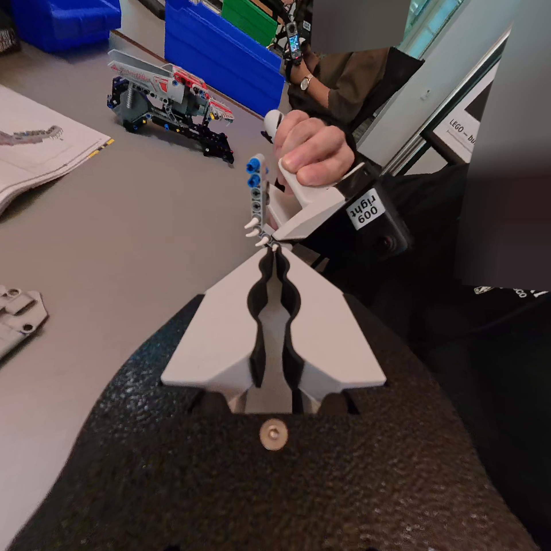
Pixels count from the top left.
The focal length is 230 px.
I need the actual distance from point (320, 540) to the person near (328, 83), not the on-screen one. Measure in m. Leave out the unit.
1.303

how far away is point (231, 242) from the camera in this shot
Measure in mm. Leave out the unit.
312

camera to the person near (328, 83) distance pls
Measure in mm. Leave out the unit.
989

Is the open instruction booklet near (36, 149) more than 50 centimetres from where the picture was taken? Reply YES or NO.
NO.

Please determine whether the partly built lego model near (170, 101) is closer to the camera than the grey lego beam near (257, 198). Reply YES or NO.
NO.

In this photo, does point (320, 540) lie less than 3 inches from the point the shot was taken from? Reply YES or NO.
YES.

